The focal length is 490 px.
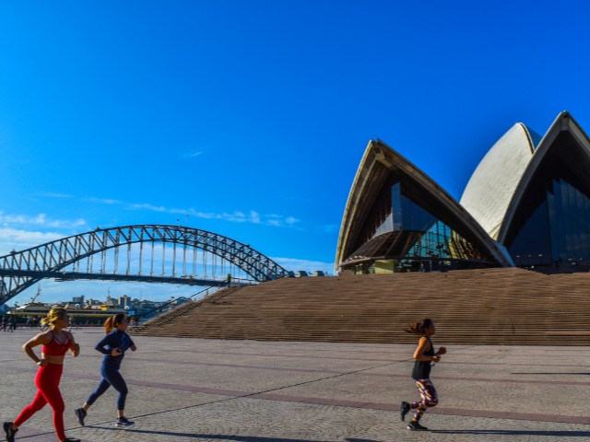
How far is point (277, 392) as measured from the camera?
8148 mm

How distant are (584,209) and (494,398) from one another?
46.3 m

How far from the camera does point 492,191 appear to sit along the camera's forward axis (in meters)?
50.2

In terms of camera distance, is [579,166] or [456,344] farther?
[579,166]

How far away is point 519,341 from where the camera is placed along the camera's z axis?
18.0 meters

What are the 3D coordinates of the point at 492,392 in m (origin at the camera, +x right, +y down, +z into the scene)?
(3.20, 2.78, 7.99)

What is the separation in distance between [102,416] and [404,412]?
12.9 feet

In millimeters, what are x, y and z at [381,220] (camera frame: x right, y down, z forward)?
(8373, -45, 48000)

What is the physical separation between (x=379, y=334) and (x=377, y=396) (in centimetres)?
1312

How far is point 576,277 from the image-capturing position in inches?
908

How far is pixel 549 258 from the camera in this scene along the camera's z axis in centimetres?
4497

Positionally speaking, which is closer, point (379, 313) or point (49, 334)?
point (49, 334)

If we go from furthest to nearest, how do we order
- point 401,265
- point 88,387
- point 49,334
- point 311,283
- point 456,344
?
point 401,265
point 311,283
point 456,344
point 88,387
point 49,334

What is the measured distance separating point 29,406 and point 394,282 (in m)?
24.8

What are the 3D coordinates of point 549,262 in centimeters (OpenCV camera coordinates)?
(2304, 379, 4466)

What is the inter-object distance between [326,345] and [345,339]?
213 centimetres

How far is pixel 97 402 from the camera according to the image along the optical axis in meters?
7.60

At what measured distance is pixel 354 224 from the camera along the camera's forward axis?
169ft

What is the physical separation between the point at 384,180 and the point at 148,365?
3734 centimetres

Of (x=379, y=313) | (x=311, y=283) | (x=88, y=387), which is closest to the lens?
(x=88, y=387)

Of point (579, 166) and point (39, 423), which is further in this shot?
point (579, 166)

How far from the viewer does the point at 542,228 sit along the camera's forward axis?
4603cm

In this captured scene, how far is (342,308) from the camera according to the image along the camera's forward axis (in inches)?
957
